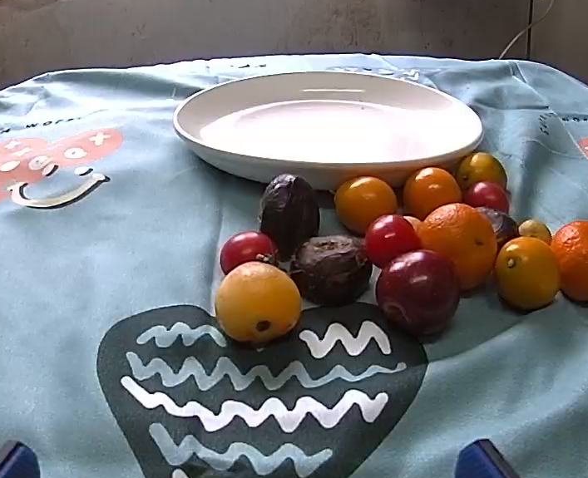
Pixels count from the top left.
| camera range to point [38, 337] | 9.1 in |
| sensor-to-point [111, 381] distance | 8.1 in |
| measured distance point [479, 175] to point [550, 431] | 8.2 in |
